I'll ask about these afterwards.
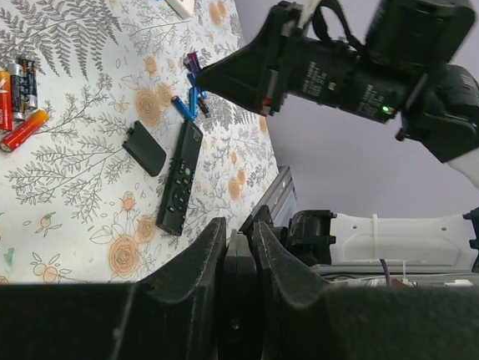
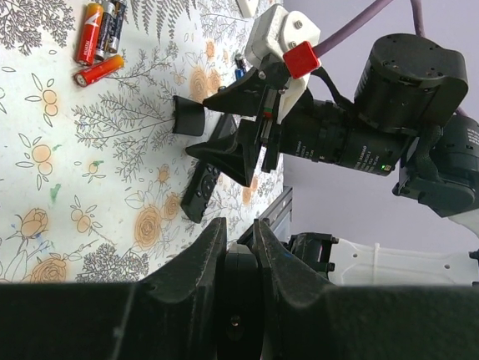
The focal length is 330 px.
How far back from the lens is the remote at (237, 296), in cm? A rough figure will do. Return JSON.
{"result_cm": 9}

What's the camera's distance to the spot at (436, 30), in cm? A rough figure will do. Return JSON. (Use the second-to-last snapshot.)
{"result_cm": 25}

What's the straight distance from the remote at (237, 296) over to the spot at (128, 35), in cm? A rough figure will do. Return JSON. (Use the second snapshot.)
{"result_cm": 25}

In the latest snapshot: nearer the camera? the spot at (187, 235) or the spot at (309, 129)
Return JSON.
{"result": "spot at (309, 129)"}

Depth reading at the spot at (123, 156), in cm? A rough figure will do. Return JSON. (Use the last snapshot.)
{"result_cm": 27}

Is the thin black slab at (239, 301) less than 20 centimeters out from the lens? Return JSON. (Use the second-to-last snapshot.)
{"result": true}

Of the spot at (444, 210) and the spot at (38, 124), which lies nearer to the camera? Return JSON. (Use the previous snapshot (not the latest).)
{"result": "spot at (38, 124)"}

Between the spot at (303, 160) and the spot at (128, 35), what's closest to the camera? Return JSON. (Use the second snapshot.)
{"result": "spot at (128, 35)"}

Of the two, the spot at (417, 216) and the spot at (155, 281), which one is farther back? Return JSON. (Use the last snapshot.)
{"result": "spot at (417, 216)"}

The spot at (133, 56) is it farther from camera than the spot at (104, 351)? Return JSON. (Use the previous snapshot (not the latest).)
{"result": true}

